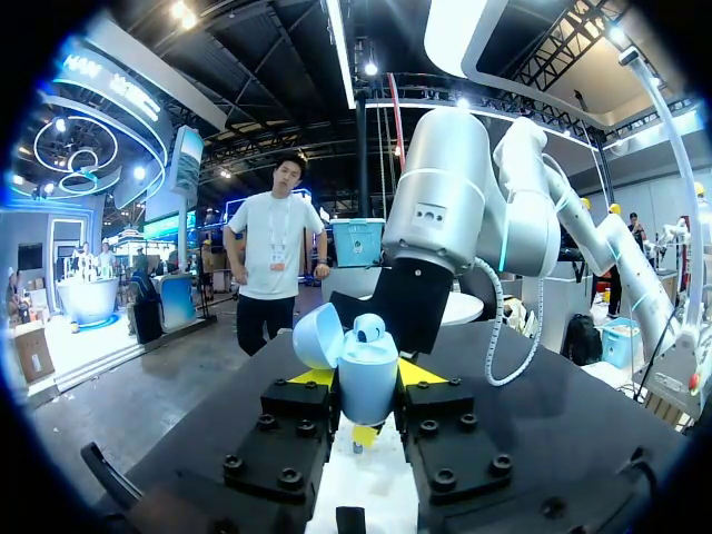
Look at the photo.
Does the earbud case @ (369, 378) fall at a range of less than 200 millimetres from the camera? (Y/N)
Y
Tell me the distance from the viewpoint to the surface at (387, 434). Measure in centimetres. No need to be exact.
The camera is 23 centimetres from the surface at (387, 434).
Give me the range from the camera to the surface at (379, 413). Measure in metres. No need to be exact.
Depth: 0.09 metres.
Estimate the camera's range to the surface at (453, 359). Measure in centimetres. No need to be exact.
Around 43 centimetres.
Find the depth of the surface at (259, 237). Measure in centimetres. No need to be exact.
Somewhere near 121 centimetres.
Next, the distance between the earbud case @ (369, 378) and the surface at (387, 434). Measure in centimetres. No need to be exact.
Approximately 20 centimetres.
